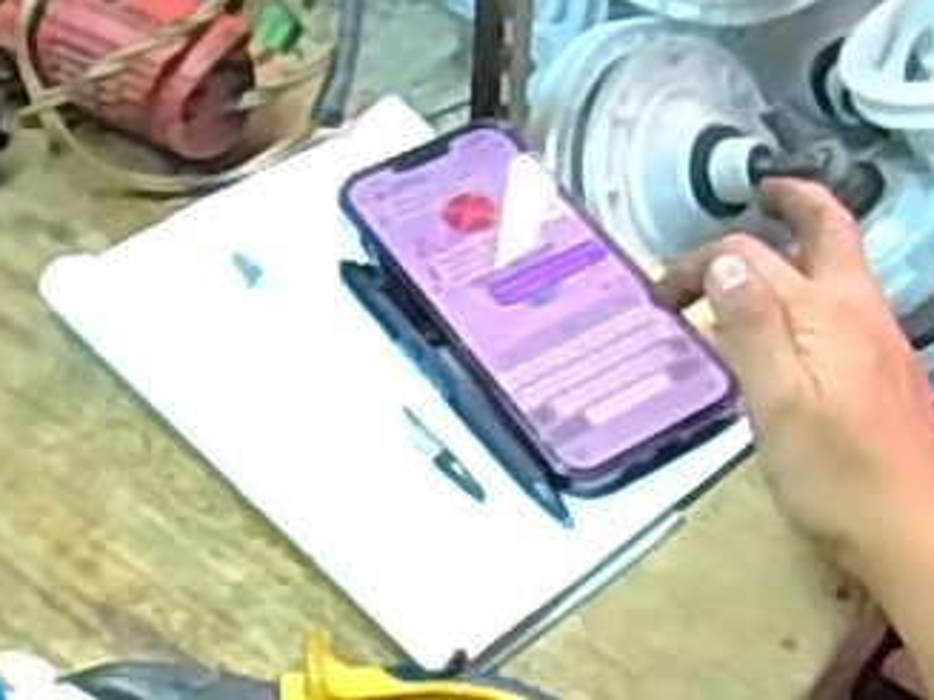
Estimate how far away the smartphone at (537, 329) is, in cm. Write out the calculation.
Edges: (422, 144), (668, 460)
True size across the view: about 14.8 cm
Apparent size = sqrt((668 - 422)^2 + (460 - 144)^2) = 400 px
Focal length: about 1800 px
Depth = focal length * true size / apparent size = 1800 * 14.8 / 400 = 66.6 cm
